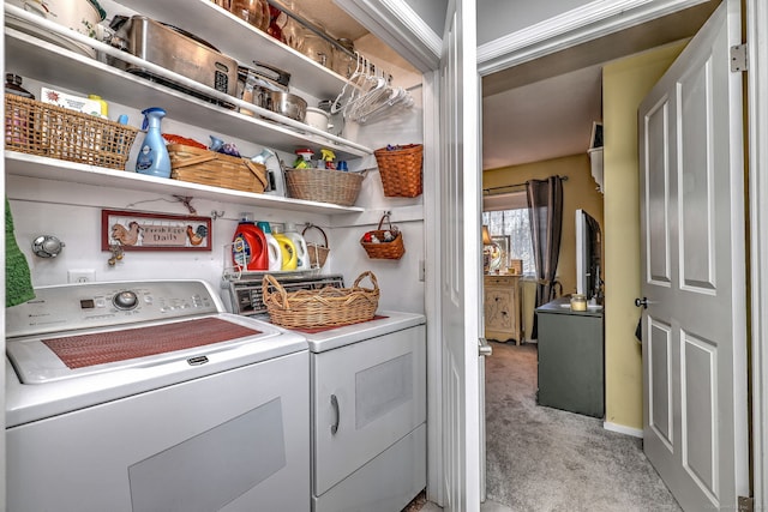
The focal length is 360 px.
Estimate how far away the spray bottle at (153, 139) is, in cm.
126.2
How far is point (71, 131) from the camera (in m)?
1.00
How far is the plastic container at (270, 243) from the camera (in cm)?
172.5
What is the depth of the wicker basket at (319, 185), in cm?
173.1
